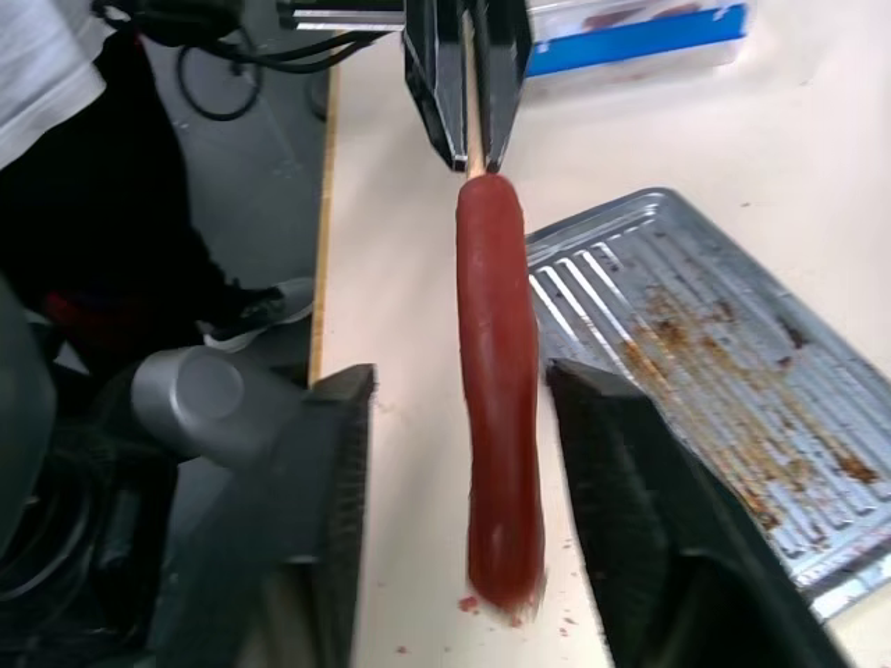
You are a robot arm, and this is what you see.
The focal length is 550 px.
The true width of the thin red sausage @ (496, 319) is 13 mm.
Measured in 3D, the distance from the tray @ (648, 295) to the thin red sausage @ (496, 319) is 226 mm.
